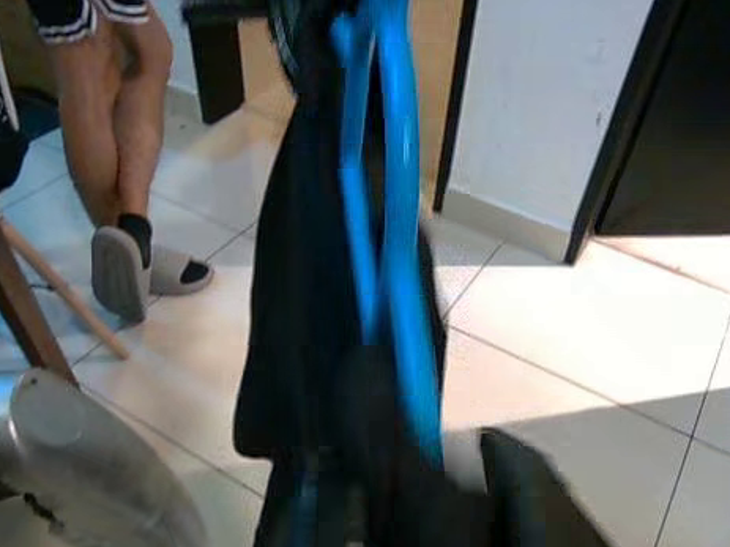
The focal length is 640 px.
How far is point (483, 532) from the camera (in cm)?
7.7
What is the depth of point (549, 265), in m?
1.376
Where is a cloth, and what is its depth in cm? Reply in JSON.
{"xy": [65, 16], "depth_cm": 100.5}
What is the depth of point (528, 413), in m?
1.119
